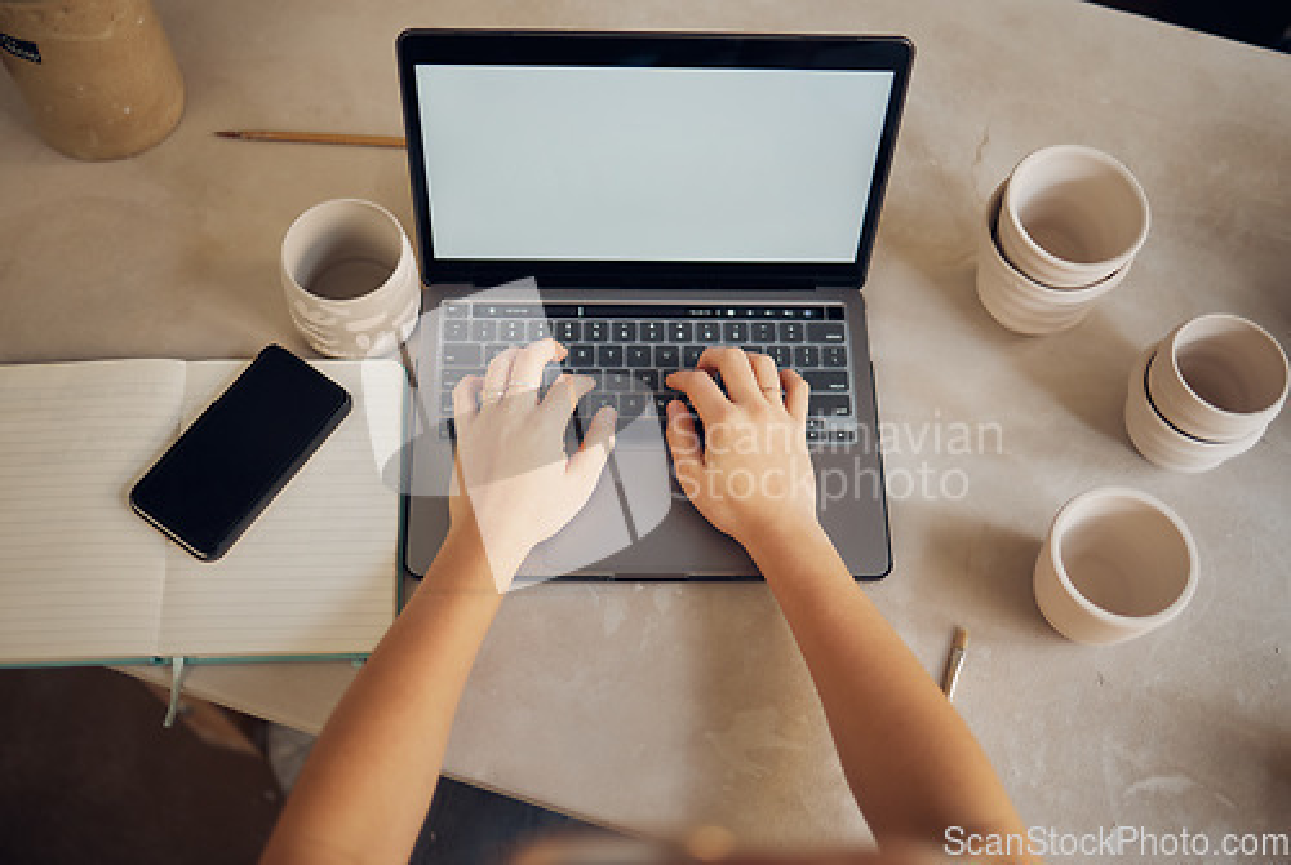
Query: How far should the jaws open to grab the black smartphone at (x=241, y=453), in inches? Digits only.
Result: 2.7
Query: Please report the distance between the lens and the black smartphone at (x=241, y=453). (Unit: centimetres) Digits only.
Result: 88.8
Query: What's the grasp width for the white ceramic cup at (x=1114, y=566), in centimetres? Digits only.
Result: 9.2
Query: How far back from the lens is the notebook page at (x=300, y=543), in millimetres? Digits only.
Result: 882
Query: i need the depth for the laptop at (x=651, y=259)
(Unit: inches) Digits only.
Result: 36.5
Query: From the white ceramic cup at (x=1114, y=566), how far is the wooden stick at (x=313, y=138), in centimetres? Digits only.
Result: 62.1
